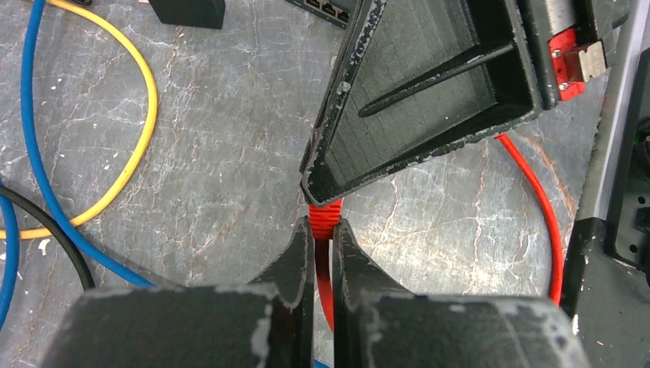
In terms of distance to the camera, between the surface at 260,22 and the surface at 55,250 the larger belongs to the surface at 260,22.
